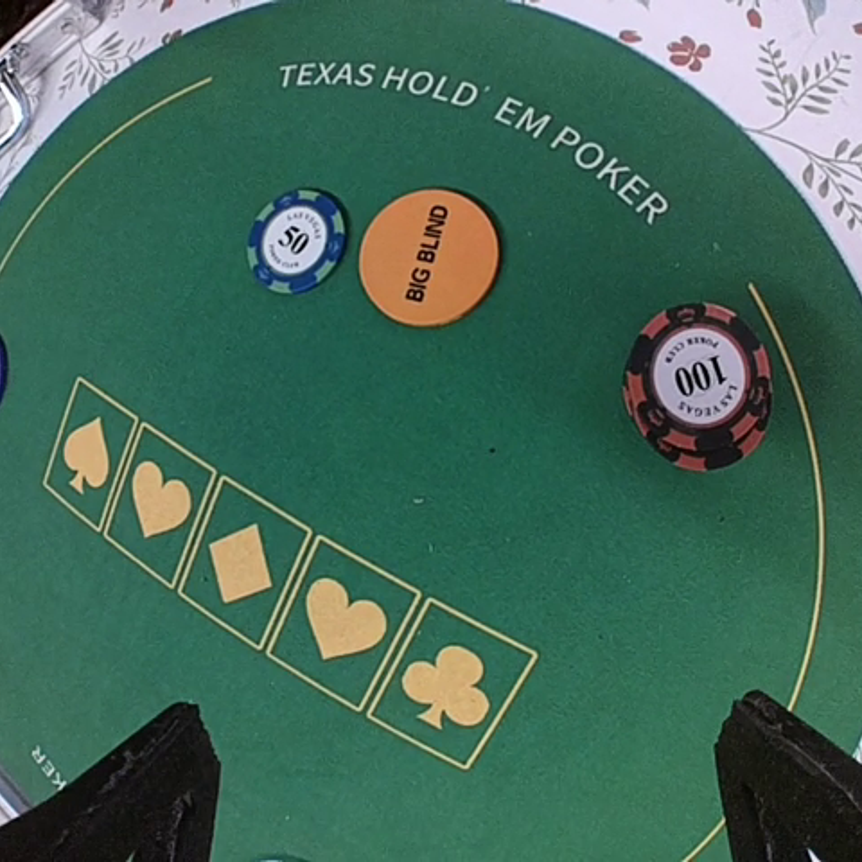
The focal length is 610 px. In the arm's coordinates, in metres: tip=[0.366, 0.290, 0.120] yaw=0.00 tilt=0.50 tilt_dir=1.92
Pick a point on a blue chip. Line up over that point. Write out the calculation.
Blue chip: pixel (299, 237)
Going straight down, the gripper lands at: (526, 592)
Offset right in the picture ≈ -0.079 m
Offset up in the picture ≈ 0.127 m
Picture right, in the arm's axes = (cos(yaw), sin(yaw)) = (cos(0.00), sin(0.00)) = (1.000, 0.000)
Picture up, in the arm's axes = (-sin(yaw), cos(yaw)) = (0.000, 1.000)
Move = offset right × picture right + offset up × picture up = -0.079 × (1.000, 0.000) + 0.127 × (0.000, 1.000) = (-0.079, 0.127) m
Target = tip + move = (0.366, 0.290) + (-0.079, 0.127) = (0.287, 0.417) m
Length of the move = √((-0.079)² + 0.127²) = 0.150 m
Lined up to begin with (within 0.02 m)? 0.150 ≥ 0.02, so no
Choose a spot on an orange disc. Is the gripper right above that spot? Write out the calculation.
Orange disc: pixel (430, 252)
Going straight down, the gripper lands at: (526, 592)
Offset right in the picture ≈ -0.030 m
Offset up in the picture ≈ 0.116 m
Picture right, in the arm's axes = (cos(yaw), sin(yaw)) = (cos(0.00), sin(0.00)) = (1.000, 0.000)
Picture up, in the arm's axes = (-sin(yaw), cos(yaw)) = (0.000, 1.000)
Move = offset right × picture right + offset up × picture up = -0.030 × (1.000, 0.000) + 0.116 × (0.000, 1.000) = (-0.030, 0.116) m
Target = tip + move = (0.366, 0.290) + (-0.030, 0.116) = (0.336, 0.406) m
Length of the move = √((-0.030)² + 0.116²) = 0.120 m
Lined up (within 0.02 m)? 0.120 ≥ 0.02, so no
